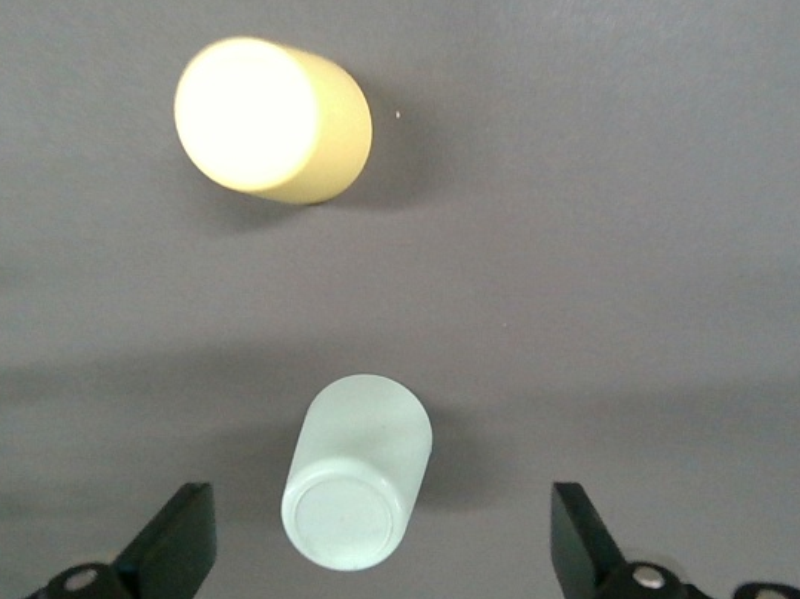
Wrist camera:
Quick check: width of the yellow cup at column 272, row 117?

0.057 m.

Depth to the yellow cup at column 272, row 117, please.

0.215 m.

